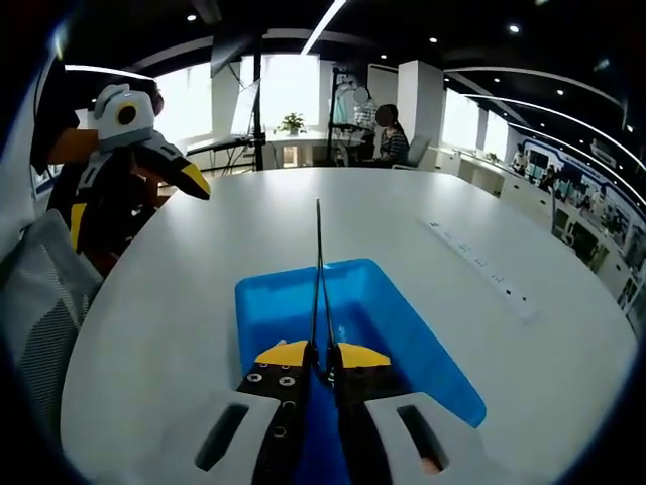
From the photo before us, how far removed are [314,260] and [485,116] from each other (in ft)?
21.803

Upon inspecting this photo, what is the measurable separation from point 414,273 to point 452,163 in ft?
10.073

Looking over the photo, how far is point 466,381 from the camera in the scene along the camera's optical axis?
0.087m

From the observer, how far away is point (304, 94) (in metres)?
3.286

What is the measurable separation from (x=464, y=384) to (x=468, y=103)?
619.9cm

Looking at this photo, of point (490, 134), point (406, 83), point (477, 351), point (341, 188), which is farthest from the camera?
point (490, 134)

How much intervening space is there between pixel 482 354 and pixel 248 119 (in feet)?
2.966

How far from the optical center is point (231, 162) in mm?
3670

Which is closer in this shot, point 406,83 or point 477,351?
point 477,351

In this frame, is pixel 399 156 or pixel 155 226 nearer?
pixel 155 226

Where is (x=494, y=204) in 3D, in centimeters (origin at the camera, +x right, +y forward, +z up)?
(60.9, 57.5, 15.3)

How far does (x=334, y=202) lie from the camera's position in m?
0.446

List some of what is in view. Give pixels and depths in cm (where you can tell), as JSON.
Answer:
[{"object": "container", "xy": [404, 345], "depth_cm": 14.5}, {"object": "tweezers", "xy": [320, 267]}]

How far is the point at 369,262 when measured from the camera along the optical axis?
0.188 metres

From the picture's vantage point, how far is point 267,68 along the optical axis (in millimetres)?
2817

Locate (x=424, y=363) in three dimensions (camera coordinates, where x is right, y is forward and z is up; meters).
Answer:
(0.071, 0.122, -0.082)

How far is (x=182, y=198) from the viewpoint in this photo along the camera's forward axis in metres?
0.475

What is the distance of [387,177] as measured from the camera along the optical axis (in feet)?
2.235
